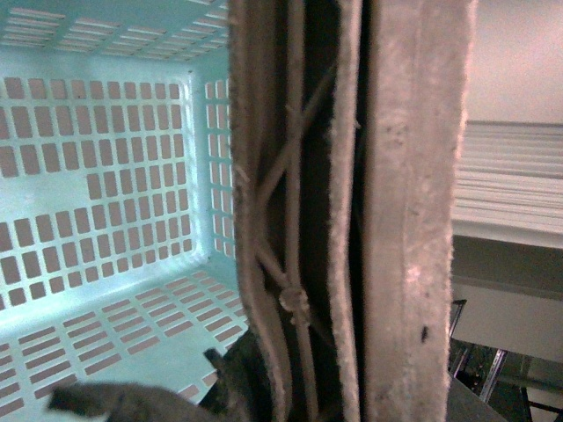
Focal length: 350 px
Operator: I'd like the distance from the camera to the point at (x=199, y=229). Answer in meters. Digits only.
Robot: 0.367
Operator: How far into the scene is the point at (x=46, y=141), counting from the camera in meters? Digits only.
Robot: 0.259
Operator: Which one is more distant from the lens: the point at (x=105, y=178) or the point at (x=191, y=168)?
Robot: point at (x=191, y=168)
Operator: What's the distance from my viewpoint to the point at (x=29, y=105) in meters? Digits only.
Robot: 0.245
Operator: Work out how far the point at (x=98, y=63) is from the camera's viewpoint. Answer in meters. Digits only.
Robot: 0.263
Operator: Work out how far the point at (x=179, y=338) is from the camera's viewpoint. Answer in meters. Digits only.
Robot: 0.278
